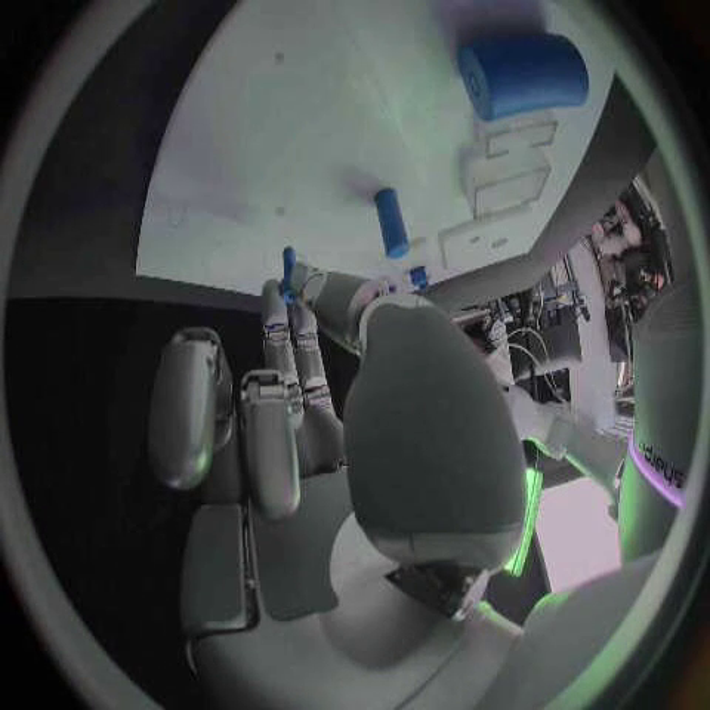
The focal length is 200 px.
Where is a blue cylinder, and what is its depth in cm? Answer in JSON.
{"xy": [388, 206], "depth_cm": 11.8}
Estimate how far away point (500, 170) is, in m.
0.09
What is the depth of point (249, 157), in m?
0.08
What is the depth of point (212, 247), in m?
0.14
